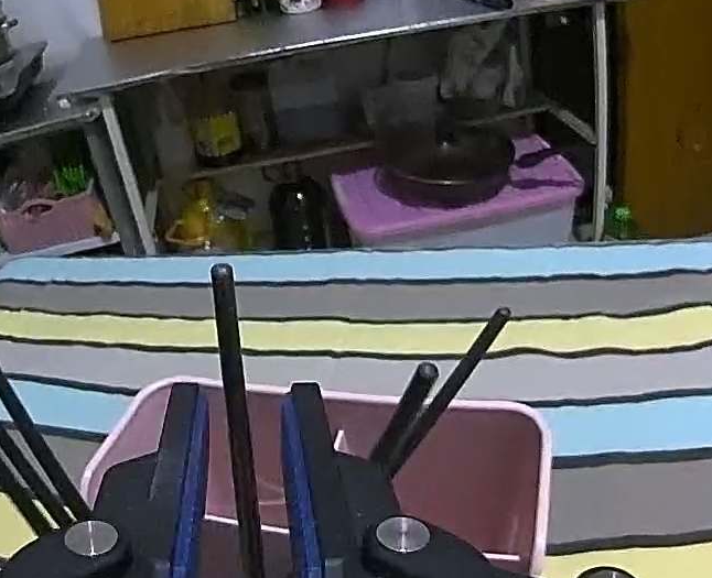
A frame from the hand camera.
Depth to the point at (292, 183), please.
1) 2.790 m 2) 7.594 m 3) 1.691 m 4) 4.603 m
3) 1.691 m
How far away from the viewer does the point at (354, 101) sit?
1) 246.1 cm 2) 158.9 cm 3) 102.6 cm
2) 158.9 cm
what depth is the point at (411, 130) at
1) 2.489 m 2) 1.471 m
2) 1.471 m
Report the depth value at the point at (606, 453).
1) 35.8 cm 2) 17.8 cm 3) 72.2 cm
1) 35.8 cm
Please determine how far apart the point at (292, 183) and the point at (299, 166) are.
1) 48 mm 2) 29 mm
1) 48 mm
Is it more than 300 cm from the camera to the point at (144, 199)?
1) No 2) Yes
1) No
